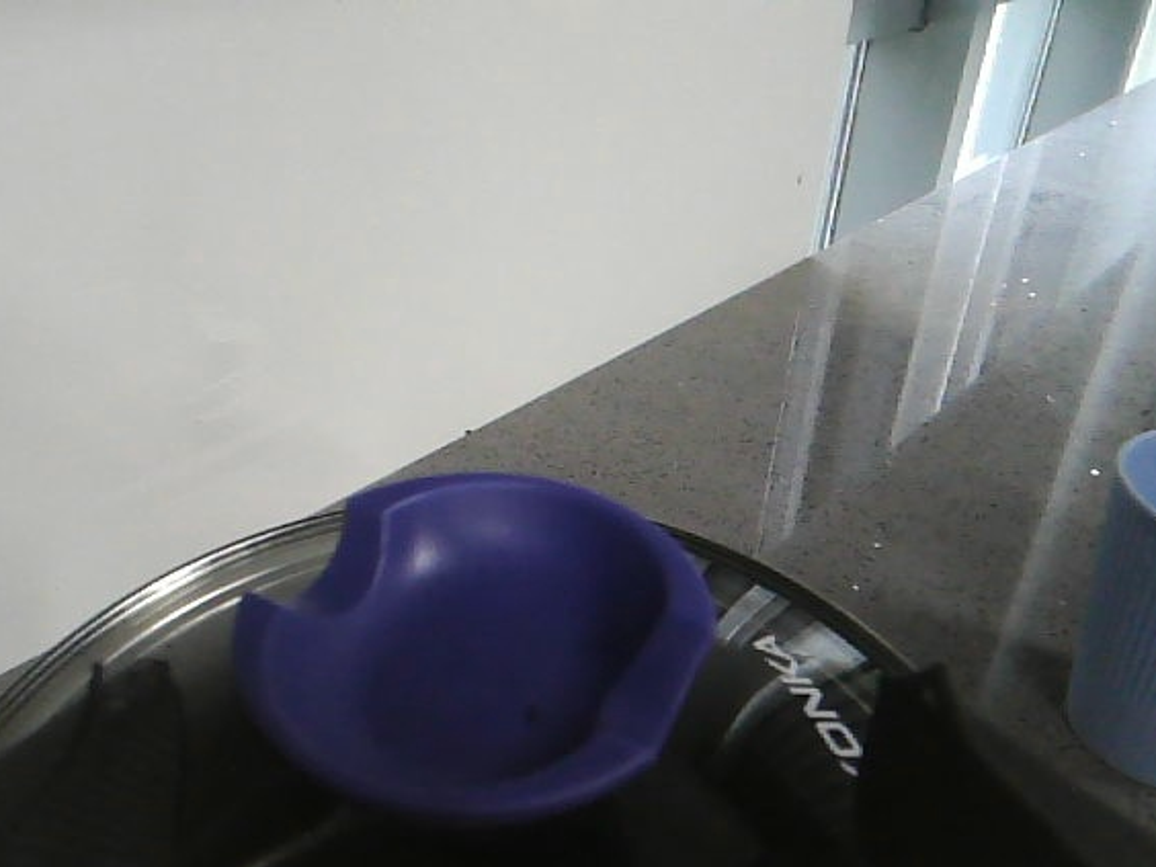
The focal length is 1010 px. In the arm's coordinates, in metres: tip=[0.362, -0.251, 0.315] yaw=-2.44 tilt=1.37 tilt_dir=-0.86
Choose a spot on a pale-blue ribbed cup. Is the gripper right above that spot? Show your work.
Pale-blue ribbed cup: at (1130, 667)
Going straight down, the gripper lands at: (529, 749)
Offset right in the picture ≈ 0.196 m
Offset up in the picture ≈ 0.164 m
Picture right, in the arm's axes = (cos(yaw), sin(yaw)) = (cos(-2.44), sin(-2.44)) = (-0.764, -0.645)
Picture up, in the arm's axes = (-sin(yaw), cos(yaw)) = (0.645, -0.764)
Move = offset right · picture right + offset up · picture up = 0.196 · (-0.764, -0.645) + 0.164 · (0.645, -0.764) = (-0.044, -0.252) m
New position = tip + move = (0.362, -0.251) + (-0.044, -0.252) = (0.318, -0.503) m
Length of the move = √((-0.044)² + (-0.252)²) = 0.256 m
Lined up (within 0.02 m)? 0.256 ≥ 0.02, so no
